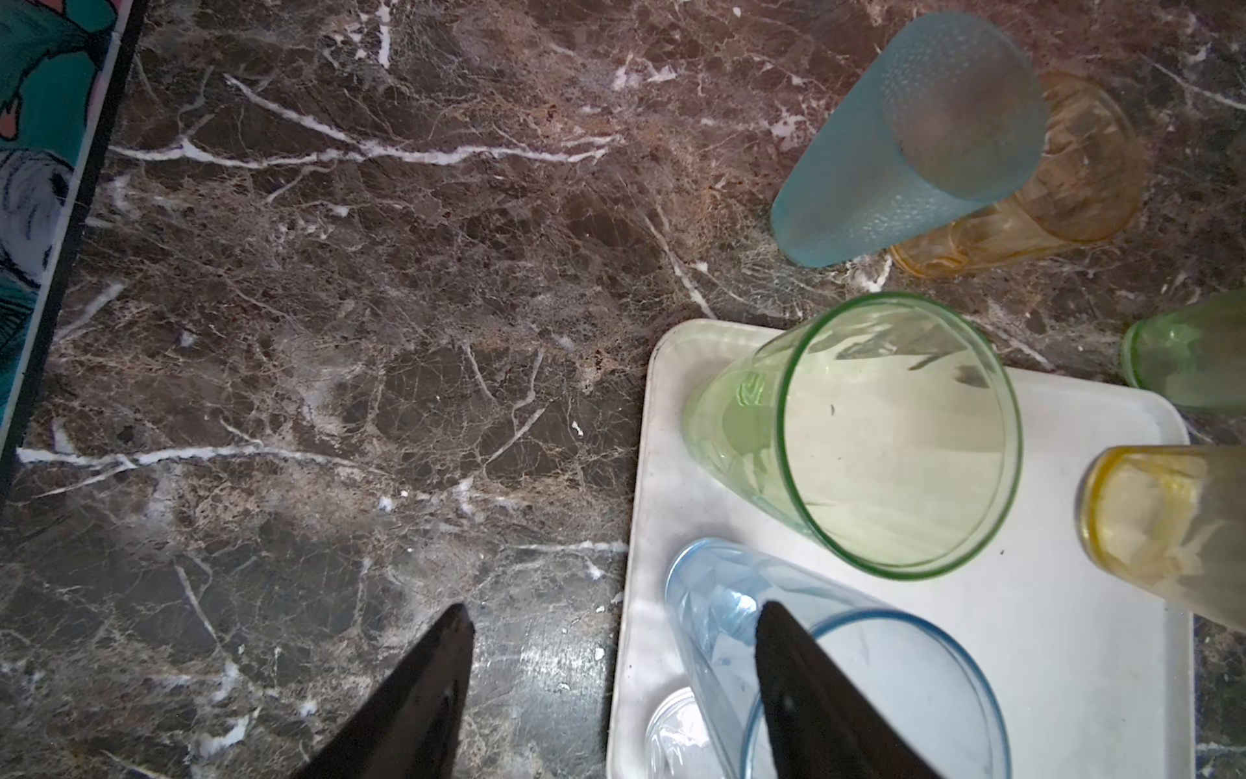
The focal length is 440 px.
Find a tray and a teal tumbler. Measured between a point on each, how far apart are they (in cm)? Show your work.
Tray: pixel (1079, 647), depth ≈ 29.0 cm
Teal tumbler: pixel (928, 144), depth ≈ 18.0 cm
Difference across the image ≈ 31.4 cm
Depth difference = 29.0 - 18.0 = 11.0 cm
Total distance = √(difference across the image² + depth difference²) = √(31.4² + 11.0²) = 33.3 cm
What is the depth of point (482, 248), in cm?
26.9
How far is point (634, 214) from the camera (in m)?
0.283
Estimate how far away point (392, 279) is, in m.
0.261
